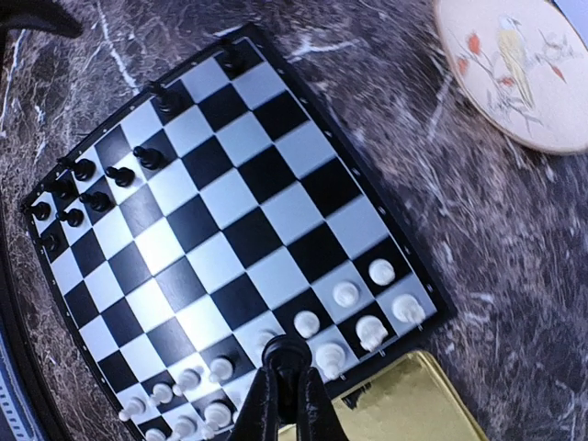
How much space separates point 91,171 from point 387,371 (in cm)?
28.5

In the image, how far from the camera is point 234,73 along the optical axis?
22.5cm

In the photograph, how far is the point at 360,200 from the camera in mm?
208

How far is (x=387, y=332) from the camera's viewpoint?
0.20 meters

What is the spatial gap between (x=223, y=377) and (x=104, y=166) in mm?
189

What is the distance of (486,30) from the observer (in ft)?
0.71

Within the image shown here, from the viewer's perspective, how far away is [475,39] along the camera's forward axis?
216 millimetres

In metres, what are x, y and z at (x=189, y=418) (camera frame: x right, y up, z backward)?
(-0.074, -0.152, -0.202)

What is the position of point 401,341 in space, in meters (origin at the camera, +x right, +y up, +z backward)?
(0.080, -0.082, -0.196)

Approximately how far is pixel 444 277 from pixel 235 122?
0.19m

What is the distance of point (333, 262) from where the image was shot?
205mm

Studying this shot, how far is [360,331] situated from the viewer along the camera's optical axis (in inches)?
7.63

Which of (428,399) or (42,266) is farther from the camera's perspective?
(42,266)

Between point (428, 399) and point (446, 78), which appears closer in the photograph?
point (428, 399)

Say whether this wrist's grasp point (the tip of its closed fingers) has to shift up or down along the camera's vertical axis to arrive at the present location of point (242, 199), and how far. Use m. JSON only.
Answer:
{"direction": "up", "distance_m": 0.067}

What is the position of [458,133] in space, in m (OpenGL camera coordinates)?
(0.139, 0.071, -0.221)

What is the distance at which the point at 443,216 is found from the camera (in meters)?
0.22

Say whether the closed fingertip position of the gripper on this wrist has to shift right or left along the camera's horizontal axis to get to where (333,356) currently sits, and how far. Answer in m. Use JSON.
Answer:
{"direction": "right", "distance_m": 0.031}

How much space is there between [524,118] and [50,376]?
1.673 ft

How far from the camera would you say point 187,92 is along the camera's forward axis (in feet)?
0.74

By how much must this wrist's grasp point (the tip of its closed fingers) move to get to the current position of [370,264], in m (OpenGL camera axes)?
(0.056, 0.024, -0.109)

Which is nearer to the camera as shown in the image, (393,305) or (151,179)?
(393,305)

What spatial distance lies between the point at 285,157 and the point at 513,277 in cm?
20.5

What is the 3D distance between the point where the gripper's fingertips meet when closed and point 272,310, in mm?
113

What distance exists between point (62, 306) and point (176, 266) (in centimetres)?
12.6
